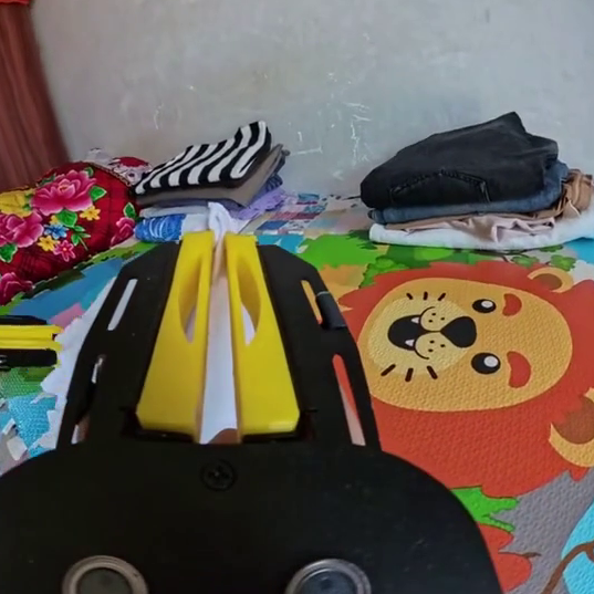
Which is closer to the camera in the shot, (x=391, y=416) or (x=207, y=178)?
(x=391, y=416)

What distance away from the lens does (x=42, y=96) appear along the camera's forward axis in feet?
4.232

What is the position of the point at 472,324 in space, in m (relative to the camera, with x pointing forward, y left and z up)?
(0.443, -0.264, -0.049)

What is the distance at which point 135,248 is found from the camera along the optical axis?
1.046 metres

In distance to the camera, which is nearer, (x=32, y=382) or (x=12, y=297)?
(x=32, y=382)

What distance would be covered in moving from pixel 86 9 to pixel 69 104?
65.8cm

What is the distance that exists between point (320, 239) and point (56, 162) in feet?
6.343

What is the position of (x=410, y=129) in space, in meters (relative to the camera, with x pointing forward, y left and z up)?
(0.936, -0.412, 0.531)

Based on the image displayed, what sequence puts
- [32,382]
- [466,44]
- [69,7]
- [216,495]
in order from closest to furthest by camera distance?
1. [216,495]
2. [32,382]
3. [466,44]
4. [69,7]

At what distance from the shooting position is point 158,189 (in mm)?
962

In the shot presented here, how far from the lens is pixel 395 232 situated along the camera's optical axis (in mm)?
716

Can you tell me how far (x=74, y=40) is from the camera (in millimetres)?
1069

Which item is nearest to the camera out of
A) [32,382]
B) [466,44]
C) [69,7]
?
[32,382]

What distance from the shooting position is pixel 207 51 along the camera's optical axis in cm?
96.5

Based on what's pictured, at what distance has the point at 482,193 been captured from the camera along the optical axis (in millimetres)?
554

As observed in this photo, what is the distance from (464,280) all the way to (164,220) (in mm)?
947

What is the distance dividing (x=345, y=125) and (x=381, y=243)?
53.4 centimetres

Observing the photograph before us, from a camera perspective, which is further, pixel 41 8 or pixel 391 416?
pixel 41 8

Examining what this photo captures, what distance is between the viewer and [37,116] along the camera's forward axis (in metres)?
1.304

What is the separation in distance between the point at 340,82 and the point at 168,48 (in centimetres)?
80.0

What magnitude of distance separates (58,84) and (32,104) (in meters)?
0.226

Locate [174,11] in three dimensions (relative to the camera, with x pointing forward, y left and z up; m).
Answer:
(0.876, 0.455, 1.200)

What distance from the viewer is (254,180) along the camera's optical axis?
0.953 meters
